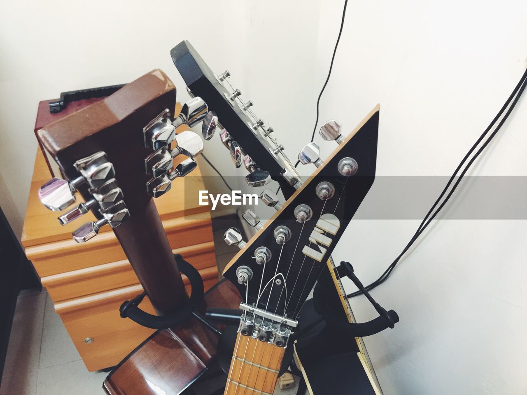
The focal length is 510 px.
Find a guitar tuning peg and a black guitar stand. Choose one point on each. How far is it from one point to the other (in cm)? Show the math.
Guitar tuning peg: pixel (67, 189), depth ≈ 35.0 cm
Black guitar stand: pixel (176, 316), depth ≈ 57.1 cm
Offset across the image ≈ 14.2 cm
Depth offset = 57.1 - 35.0 = 22.1 cm
Distance = √(offset across the image² + depth offset²) = √(14.2² + 22.1²) = 26.3 cm
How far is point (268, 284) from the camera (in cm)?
47.5
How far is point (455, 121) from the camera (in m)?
0.444
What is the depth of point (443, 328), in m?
0.503
